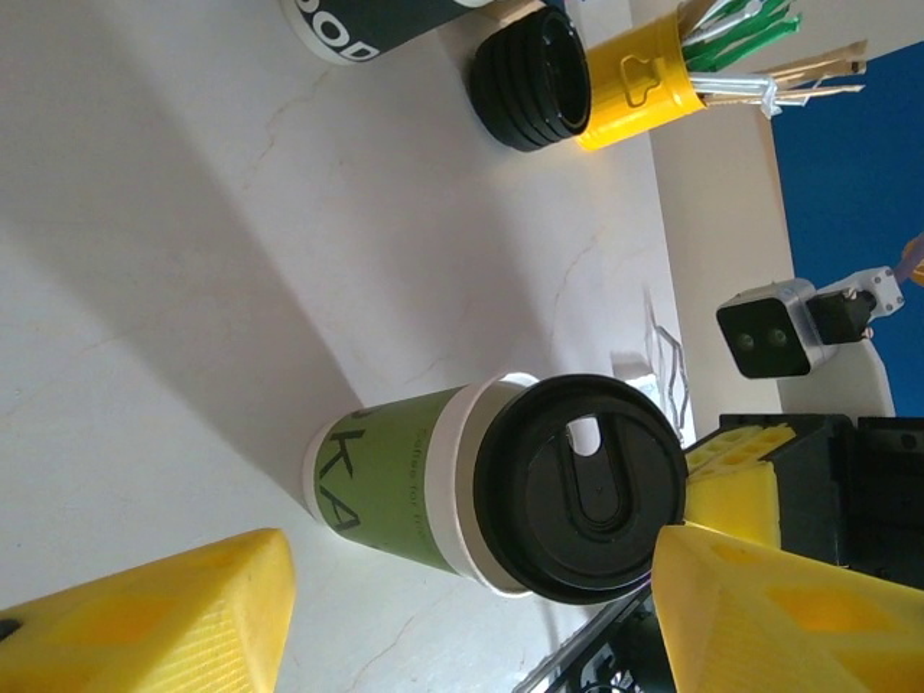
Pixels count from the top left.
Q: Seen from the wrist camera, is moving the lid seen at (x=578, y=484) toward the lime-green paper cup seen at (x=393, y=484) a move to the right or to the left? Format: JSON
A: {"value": "left"}
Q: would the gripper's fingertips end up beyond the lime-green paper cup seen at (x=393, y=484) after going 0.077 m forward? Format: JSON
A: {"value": false}
